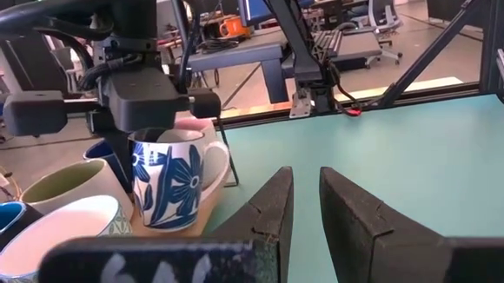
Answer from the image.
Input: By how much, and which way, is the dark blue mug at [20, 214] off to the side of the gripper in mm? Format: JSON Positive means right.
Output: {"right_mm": -249}
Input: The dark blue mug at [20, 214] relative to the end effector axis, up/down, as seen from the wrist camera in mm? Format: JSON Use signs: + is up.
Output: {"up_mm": -105}
